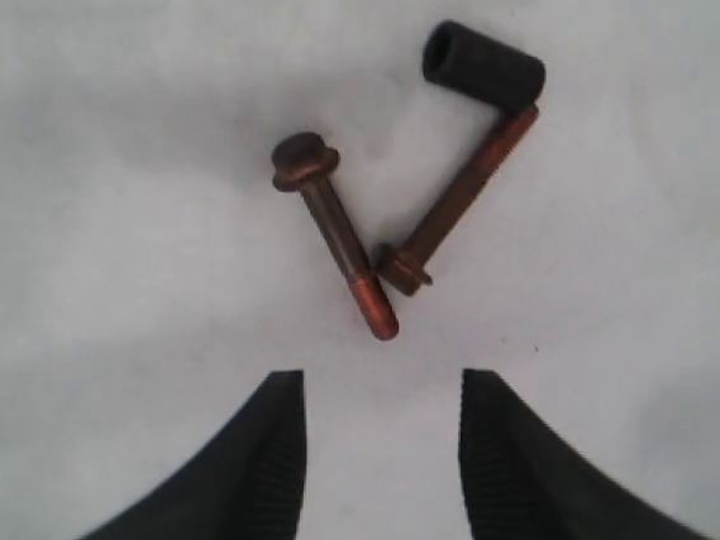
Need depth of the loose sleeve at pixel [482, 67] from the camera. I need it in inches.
That's 7in.
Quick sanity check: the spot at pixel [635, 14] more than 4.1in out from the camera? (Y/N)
Y
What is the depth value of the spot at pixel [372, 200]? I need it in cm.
That's 19cm.
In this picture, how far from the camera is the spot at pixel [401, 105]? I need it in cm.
18cm.
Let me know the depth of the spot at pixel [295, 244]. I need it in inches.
Close to 7in.
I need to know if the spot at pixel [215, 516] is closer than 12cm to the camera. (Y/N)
Y
